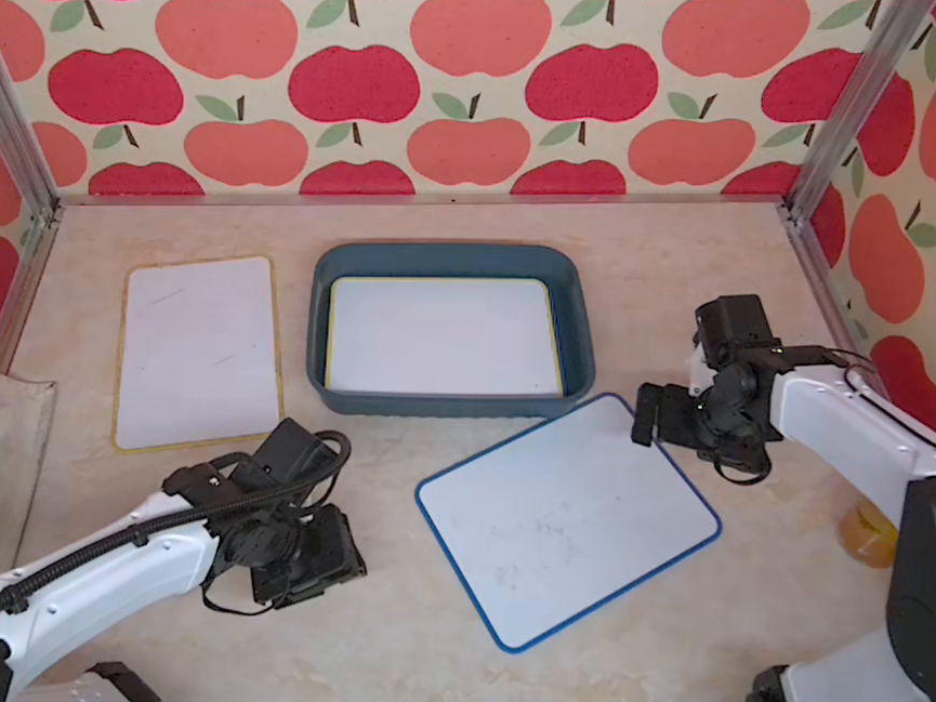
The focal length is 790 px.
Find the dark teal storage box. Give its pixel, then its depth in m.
(424, 331), 1.051 m
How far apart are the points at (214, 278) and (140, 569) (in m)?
0.637
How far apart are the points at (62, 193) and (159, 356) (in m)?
0.393
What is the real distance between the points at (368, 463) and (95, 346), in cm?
40.6
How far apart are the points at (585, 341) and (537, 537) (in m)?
0.245
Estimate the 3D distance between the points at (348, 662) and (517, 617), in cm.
18.4
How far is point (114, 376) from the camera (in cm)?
103.5
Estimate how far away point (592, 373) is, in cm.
95.5
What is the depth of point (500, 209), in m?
1.229
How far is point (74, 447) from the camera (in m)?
0.964
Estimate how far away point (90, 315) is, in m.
1.108
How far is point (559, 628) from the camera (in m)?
0.829
